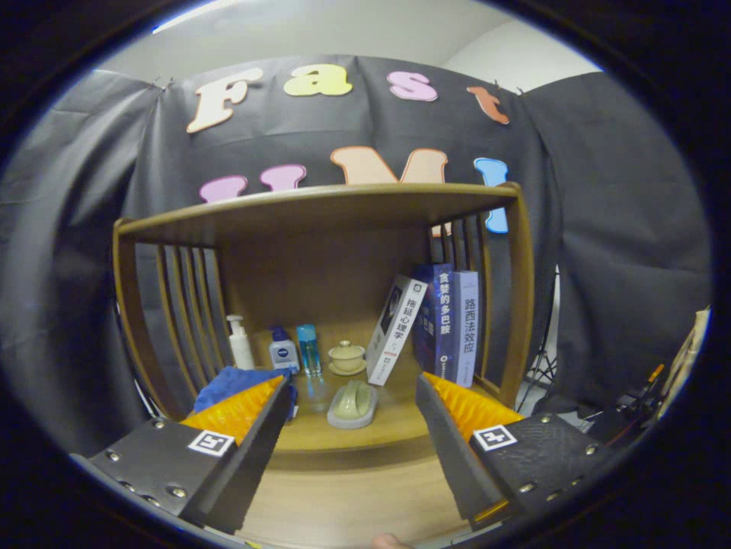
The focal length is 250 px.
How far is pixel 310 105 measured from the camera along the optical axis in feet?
1.94

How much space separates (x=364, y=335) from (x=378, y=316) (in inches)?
2.58

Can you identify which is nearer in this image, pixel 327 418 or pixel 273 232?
pixel 327 418

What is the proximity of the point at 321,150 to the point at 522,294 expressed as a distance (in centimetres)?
62.8

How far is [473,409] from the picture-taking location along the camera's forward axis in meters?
0.09

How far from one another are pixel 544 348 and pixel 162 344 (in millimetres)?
1540

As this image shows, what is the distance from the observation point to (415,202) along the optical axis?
311 millimetres

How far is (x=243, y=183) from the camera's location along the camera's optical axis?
1.917ft

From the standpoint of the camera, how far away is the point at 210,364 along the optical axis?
0.40 m

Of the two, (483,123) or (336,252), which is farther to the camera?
(483,123)

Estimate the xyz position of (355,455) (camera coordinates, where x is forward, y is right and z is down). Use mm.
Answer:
(257, -10, 287)

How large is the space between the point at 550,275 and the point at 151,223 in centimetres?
118.9

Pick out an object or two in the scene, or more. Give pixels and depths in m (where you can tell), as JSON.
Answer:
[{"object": "blue cloth", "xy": [234, 382], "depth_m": 0.371}, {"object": "wooden countertop", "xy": [348, 487]}, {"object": "lidded cup", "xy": [346, 356], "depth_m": 0.503}, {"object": "small blue-capped bottle", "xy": [284, 351], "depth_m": 0.512}, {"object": "white pump bottle", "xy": [239, 342], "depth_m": 0.479}, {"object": "pale green dish", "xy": [352, 404], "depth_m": 0.332}]

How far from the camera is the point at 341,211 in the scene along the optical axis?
335mm

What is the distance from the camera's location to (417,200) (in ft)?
0.99

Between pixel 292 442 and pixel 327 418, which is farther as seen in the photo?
pixel 327 418

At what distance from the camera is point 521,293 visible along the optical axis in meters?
0.30

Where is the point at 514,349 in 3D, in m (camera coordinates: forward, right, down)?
(0.306, 0.223, 0.124)
